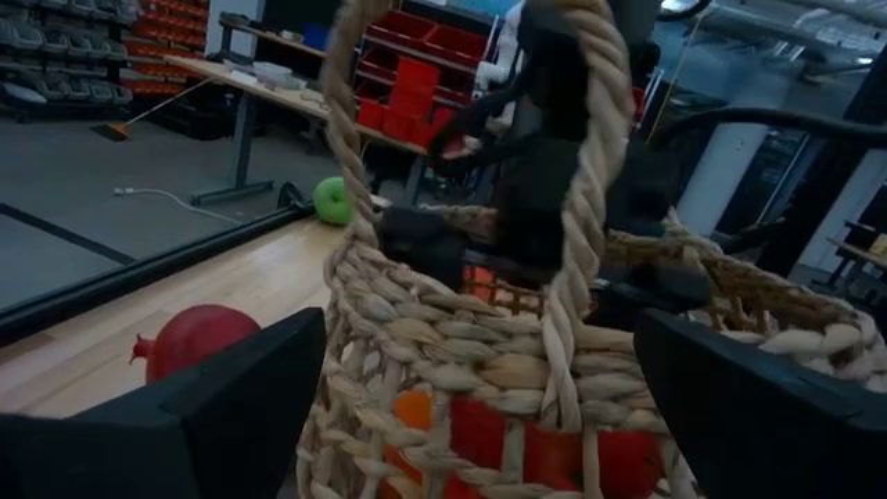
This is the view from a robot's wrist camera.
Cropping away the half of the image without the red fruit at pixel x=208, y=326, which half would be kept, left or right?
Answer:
left
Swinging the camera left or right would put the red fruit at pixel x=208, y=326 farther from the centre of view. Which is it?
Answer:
right
